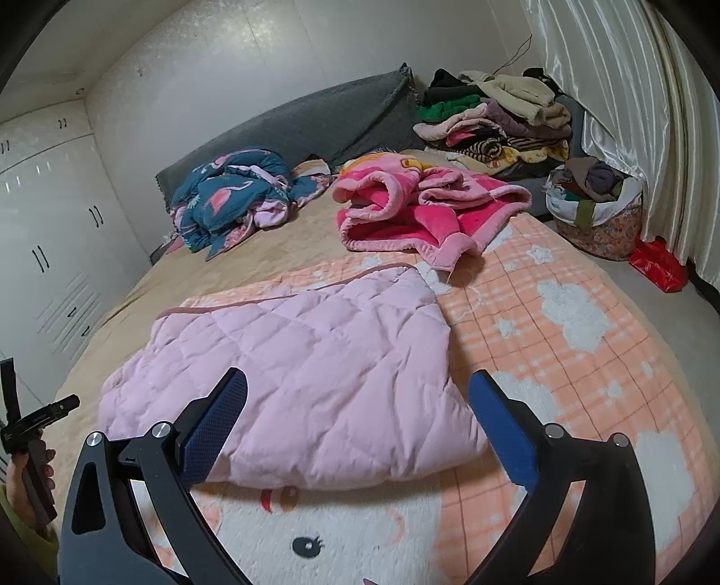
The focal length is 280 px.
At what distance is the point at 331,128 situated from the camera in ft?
5.325

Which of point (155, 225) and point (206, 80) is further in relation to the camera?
point (155, 225)

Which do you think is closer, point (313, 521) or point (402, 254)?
point (313, 521)

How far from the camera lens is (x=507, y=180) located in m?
1.223

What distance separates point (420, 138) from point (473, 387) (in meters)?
1.911

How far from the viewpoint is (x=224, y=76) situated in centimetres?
147.2

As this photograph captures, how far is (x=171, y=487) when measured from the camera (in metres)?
0.042

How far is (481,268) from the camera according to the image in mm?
452

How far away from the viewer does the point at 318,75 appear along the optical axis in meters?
1.550

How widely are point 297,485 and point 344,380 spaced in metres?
0.108

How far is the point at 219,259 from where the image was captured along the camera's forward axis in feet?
3.278

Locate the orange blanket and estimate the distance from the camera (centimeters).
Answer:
(585,360), 24.1 centimeters

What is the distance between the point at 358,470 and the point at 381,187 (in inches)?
24.00

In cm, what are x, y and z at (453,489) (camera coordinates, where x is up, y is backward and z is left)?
(-17.8, -19.7, -8.7)

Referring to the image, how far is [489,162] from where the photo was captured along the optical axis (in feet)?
3.901

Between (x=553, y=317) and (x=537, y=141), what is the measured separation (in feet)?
4.511

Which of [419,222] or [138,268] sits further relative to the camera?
[138,268]

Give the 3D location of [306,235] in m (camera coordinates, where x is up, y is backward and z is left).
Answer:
(0.195, -0.865, 0.168)
